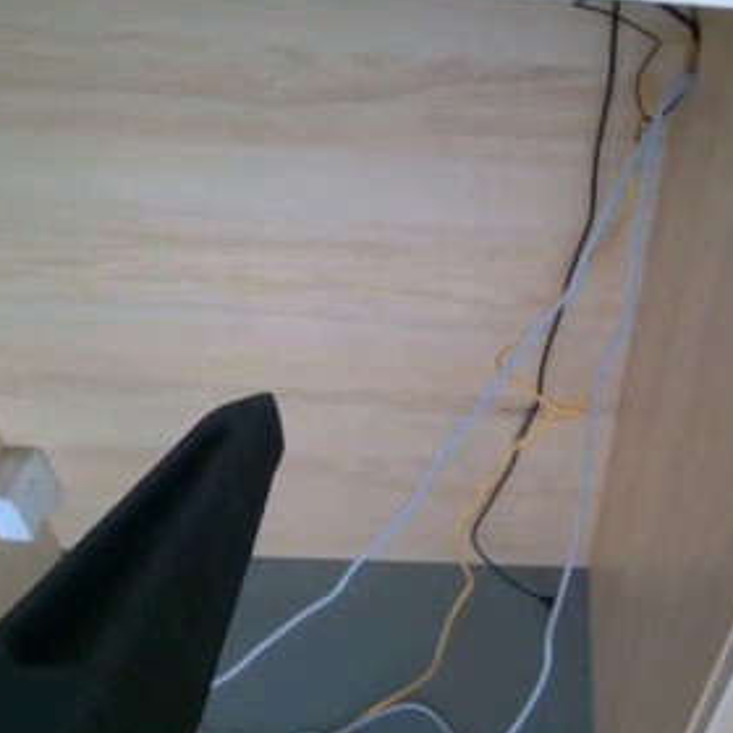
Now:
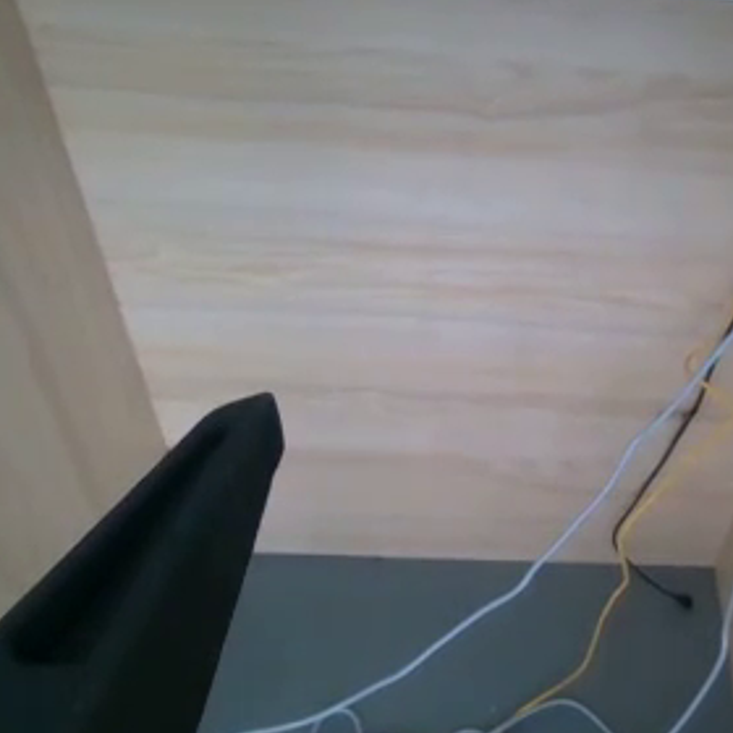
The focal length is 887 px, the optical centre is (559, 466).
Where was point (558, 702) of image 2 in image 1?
[406, 706]
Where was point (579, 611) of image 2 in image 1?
[438, 612]
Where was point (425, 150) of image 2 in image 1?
[207, 138]
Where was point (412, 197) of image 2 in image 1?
[203, 187]
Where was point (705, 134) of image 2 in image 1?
[494, 121]
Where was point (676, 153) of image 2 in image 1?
[467, 140]
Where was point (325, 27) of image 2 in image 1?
[79, 10]
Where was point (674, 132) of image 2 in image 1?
[460, 119]
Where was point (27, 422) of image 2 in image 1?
out of view
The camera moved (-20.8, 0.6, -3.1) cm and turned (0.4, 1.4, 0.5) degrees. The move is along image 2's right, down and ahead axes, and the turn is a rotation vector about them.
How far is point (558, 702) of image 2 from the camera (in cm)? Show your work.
Same point in image 1: (406, 706)
Lens distortion: small
With the camera's turn undone = (406, 706) rotated by (-0.4, -1.4, -0.5) degrees = (385, 715)
Disparity in x = 385 - 558 = -173 px
Pixels from centre = 385 - 559 = -174 px
Depth = (focal length * move right - pixels from centre * move ahead) / disparity = (887 * (-20.8) - (-174) * (-3.1)) / (-173) = (-18449.6 - 539.4) / (-173) = -18989 / (-173) = 109.8 cm
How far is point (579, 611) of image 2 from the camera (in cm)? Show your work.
Same point in image 1: (438, 612)
Lens distortion: small
With the camera's turn undone = (438, 612) rotated by (-0.4, -1.4, -0.5) degrees = (417, 620)
Disparity in x = 417 - 579 = -162 px
Pixels from centre = 417 - 559 = -142 px
Depth = (focal length * move right - pixels from centre * move ahead) / disparity = (887 * (-20.8) - (-142) * (-3.1)) / (-162) = (-18449.6 - 440.2) / (-162) = -18889.8 / (-162) = 116.6 cm
